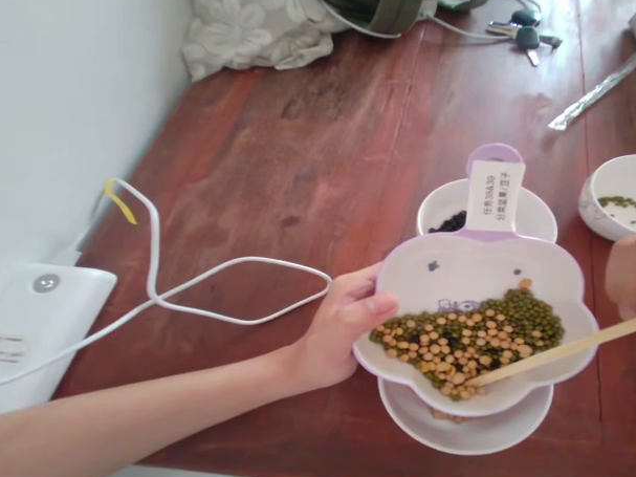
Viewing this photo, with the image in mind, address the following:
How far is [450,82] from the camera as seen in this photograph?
16.56 inches

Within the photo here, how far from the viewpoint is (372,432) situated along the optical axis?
0.801 feet

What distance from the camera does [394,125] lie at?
397 mm

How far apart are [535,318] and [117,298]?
1.148ft

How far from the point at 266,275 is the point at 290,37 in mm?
390

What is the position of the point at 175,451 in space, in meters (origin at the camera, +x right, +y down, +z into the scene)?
(-0.105, 0.216, 0.271)

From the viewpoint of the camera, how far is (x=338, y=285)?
0.738ft

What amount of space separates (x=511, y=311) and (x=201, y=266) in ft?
0.91

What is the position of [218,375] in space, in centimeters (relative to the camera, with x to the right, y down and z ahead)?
(-6.4, 12.3, 23.8)

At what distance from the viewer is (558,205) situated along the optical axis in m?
0.32

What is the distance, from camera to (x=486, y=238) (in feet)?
0.56

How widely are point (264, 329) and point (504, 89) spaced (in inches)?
18.41

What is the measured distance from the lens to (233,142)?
16.25 inches

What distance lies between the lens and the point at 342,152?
0.39 m

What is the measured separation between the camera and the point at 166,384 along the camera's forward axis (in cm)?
24.1

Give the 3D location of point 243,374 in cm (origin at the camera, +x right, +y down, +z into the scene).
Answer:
(-4.8, 12.3, 23.5)
